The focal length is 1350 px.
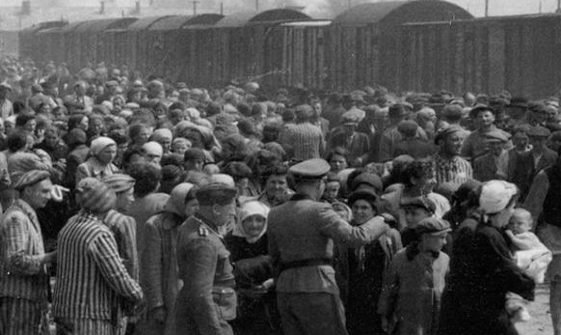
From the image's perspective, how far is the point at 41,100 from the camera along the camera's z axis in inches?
833

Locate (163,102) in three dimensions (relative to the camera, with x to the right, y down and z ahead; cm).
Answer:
(-172, -95, 1994)

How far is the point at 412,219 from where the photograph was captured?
8.58 m

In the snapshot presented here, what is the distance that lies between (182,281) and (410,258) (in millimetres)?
1453

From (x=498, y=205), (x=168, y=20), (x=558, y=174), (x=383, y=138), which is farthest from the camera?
(x=168, y=20)

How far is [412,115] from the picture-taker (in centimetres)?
1622

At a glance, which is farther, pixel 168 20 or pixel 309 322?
pixel 168 20

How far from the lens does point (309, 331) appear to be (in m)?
8.16

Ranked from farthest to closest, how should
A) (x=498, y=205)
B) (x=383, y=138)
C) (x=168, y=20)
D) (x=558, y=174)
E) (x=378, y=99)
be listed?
(x=168, y=20) > (x=378, y=99) > (x=383, y=138) > (x=558, y=174) > (x=498, y=205)

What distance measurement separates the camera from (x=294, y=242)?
8168mm

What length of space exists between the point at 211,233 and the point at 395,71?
83.2 feet

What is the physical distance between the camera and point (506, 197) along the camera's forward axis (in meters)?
7.62

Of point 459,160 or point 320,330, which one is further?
point 459,160

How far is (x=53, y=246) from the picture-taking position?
10.9m

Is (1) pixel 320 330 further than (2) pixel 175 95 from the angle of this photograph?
No

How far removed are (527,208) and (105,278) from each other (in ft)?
13.4

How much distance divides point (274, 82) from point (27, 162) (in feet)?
79.6

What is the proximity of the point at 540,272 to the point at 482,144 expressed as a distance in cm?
539

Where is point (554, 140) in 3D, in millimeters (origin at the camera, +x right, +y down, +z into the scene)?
(2656, -262, 13080)

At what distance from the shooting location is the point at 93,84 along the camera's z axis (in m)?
31.8

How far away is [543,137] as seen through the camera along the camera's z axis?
1227cm

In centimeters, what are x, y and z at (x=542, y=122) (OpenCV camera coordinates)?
(283, -49, 1461)

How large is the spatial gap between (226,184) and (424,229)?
4.71 ft
